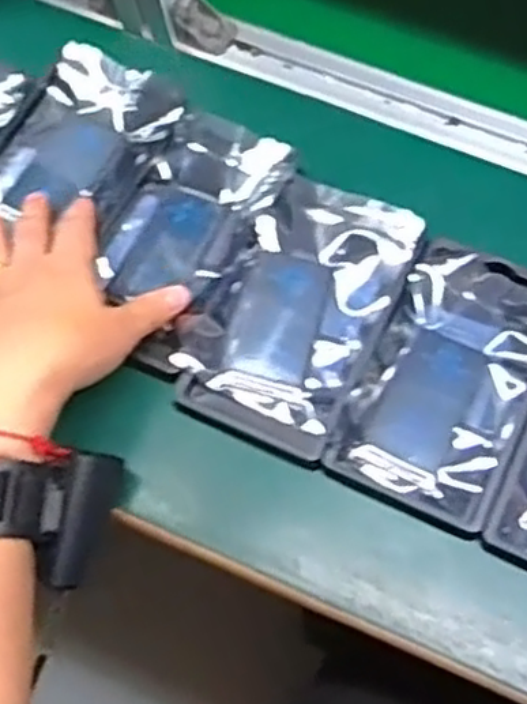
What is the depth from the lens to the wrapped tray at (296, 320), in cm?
52.3
